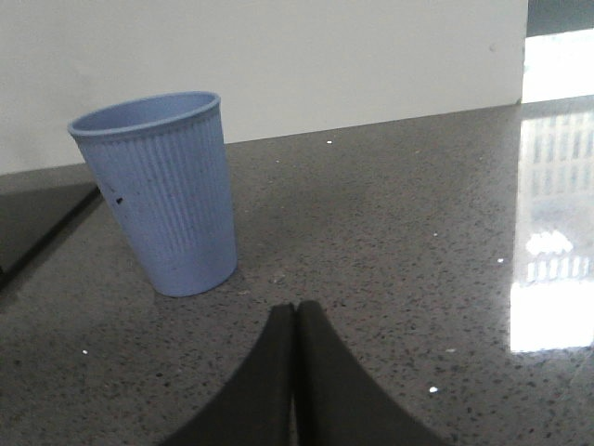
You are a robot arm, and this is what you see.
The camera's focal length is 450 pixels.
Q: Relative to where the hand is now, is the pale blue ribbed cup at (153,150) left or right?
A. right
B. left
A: B
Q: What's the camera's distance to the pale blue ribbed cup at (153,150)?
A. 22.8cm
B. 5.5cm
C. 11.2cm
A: A
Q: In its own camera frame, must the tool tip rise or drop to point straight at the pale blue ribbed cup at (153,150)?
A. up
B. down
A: A
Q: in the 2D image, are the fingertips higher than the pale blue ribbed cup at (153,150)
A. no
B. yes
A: A
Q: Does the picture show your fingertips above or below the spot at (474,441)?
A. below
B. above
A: B
